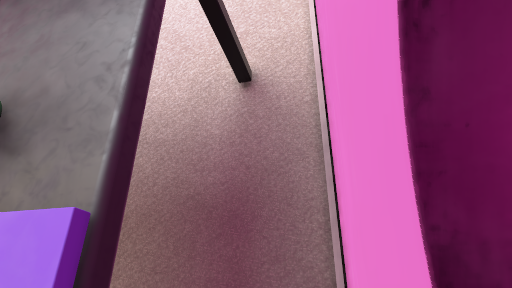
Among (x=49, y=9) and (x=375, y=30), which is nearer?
(x=375, y=30)

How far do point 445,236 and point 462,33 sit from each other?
0.125 m

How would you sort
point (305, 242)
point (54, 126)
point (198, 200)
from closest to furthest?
point (54, 126)
point (305, 242)
point (198, 200)

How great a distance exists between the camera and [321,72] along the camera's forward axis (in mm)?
1290

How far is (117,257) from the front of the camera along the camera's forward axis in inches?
45.48

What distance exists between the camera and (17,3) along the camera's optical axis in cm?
58.8

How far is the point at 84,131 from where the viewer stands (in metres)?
0.397

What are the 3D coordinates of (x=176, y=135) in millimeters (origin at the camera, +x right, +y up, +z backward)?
(-335, 36, -1335)

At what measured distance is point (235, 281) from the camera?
3.328 feet

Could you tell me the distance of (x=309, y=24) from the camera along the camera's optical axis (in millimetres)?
1423

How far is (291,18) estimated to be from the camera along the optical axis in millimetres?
1468

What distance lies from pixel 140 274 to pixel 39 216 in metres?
0.887

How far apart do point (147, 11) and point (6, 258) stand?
0.369m

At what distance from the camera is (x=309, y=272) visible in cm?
97.1

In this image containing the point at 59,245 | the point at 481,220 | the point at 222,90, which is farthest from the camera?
the point at 222,90

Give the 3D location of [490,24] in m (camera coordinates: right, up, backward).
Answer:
(0.090, 0.046, -0.121)

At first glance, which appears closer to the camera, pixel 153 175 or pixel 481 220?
pixel 481 220

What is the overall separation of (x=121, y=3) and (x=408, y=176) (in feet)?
1.895

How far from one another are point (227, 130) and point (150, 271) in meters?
0.586

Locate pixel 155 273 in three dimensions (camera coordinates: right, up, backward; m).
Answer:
(-0.347, -0.447, -1.093)

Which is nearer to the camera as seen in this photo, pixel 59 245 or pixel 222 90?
pixel 59 245

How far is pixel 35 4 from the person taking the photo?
1.869 ft

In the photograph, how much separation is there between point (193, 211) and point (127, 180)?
0.800 m
